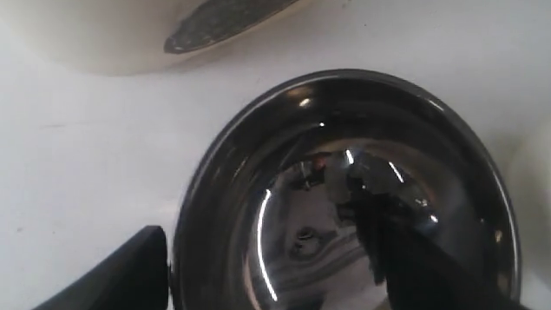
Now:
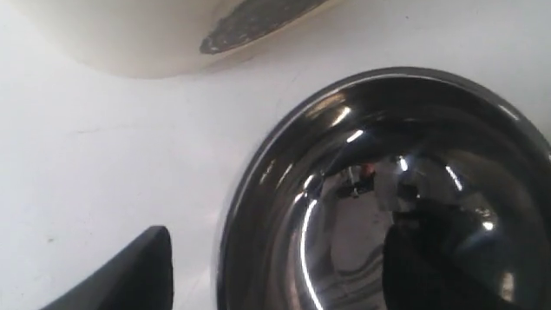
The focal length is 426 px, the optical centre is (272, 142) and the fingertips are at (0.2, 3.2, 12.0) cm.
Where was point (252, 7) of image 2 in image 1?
[212, 10]
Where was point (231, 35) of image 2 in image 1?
[194, 35]
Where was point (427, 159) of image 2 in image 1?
[371, 154]
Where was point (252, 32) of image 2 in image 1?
[216, 34]
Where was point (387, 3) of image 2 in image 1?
[346, 11]
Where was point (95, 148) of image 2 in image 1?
[64, 142]
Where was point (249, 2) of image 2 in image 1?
[207, 5]
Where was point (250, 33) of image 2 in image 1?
[213, 35]
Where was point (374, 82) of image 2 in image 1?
[324, 82]
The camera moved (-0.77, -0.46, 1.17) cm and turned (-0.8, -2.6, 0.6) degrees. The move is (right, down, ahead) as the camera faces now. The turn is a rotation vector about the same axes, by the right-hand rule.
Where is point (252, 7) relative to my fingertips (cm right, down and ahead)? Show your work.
Same point in image 1: (212, 10)
Lens distortion: small
Corrected for the turn = (212, 10) rotated by (0.8, 2.6, -0.6) degrees = (230, 5)
Parallax in x = 230 - 252 = -22 px
Pixels from centre = 230 - 272 = -42 px
Depth = (focal length * move right - pixels from centre * move ahead) / parallax = (426 * (-0.77) - (-42) * 1.17) / (-22) = (-328.02 - (-49.14)) / (-22) = -278.88 / (-22) = 12.7 cm
Right of the camera = (x - centre x) * depth / focal length = (252 - 272) * 12.7 / 426 = -0.6 cm
Down from the camera = (y - centre y) * depth / focal length = (7 - 142) * 12.7 / 426 = -4.0 cm
Offset = (right, down, depth) - fingertips = (-0.6, -4.0, 12.7) - (0.2, 3.2, 12.0) = (-0.8, -7.2, 0.7) cm
Between the fingers? no
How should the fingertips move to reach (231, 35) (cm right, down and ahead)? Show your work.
Same point in image 1: (194, 35)
Lens distortion: small
Corrected for the turn = (194, 35) rotated by (0.8, 2.6, -0.6) degrees = (212, 30)
Parallax in x = 212 - 231 = -19 px
Pixels from centre = 212 - 272 = -60 px
Depth = (focal length * move right - pixels from centre * move ahead) / parallax = (426 * (-0.77) - (-60) * 1.17) / (-19) = (-328.02 - (-70.2)) / (-19) = -257.82 / (-19) = 13.6 cm
Right of the camera = (x - centre x) * depth / focal length = (231 - 272) * 13.6 / 426 = -1.3 cm
Down from the camera = (y - centre y) * depth / focal length = (35 - 142) * 13.6 / 426 = -3.4 cm
Offset = (right, down, depth) - fingertips = (-1.3, -3.4, 13.6) - (0.2, 3.2, 12.0) = (-1.5, -6.6, 1.6) cm
Between the fingers? no
